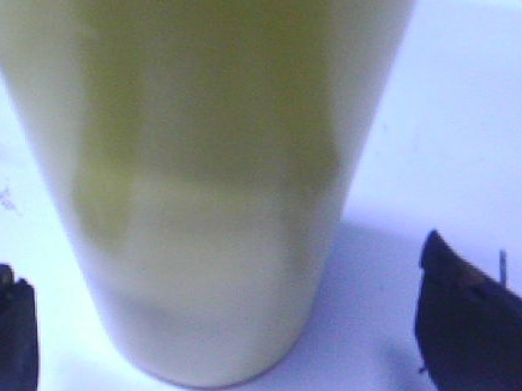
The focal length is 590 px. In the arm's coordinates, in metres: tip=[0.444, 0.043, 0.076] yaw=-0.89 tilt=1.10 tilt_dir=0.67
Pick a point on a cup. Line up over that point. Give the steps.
Cup: at (193, 22)
Going straight down, the gripper lands at: (225, 301)
Gap right in the picture: about -0.005 m
Gap up in the picture: about -0.003 m
Picture right, in the arm's axes = (cos(yaw), sin(yaw)) = (cos(-0.89), sin(-0.89)) = (0.629, -0.777)
Picture up, in the arm's axes = (-sin(yaw), cos(yaw)) = (0.777, 0.629)
Move = gap right * picture right + gap up * picture up = -0.005 * (0.629, -0.777) + (-0.003) * (0.777, 0.629) = (-0.005, 0.002) m
New position = tip + move = (0.444, 0.043) + (-0.005, 0.002) = (0.439, 0.045) m
Length of the move = sqrt((-0.005)^2 + 0.002^2) = 0.005 m
Lined up before the move (within 0.02 m)? 0.005 < 0.02, so yes
